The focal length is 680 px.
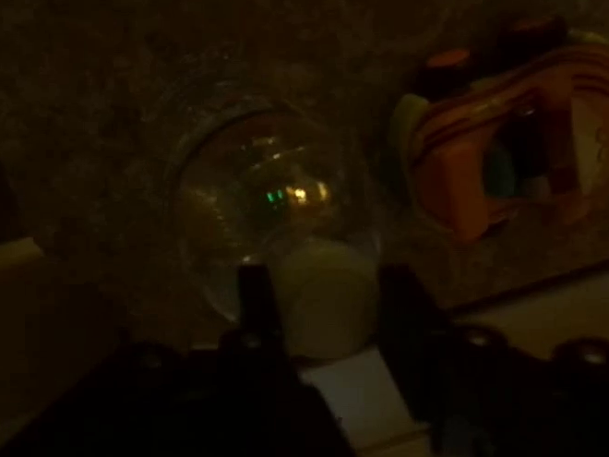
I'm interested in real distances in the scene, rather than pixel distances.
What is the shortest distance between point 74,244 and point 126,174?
47 mm

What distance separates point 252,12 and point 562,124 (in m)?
0.146

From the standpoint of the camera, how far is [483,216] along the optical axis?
327 millimetres

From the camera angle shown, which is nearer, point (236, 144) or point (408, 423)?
point (236, 144)

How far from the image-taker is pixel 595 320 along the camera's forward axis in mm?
494

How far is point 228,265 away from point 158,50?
0.160 metres

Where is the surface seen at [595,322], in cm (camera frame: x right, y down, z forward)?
(19.4, 6.4, 49.4)

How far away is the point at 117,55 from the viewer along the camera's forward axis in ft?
1.000

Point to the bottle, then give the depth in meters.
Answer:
[248,189], 0.192 meters

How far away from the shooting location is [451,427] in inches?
4.98

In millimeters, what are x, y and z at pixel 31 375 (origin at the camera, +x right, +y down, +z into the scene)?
(-260, 141, 619)

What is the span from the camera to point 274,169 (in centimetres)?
19.3

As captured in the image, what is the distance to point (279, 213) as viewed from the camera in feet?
0.611

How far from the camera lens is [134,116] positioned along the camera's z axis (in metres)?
0.318

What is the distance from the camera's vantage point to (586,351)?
0.420 feet

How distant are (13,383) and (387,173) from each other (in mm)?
438

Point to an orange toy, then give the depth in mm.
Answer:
(524, 134), 318 mm

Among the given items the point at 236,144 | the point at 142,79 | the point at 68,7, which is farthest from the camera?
the point at 142,79

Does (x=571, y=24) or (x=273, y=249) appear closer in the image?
(x=273, y=249)
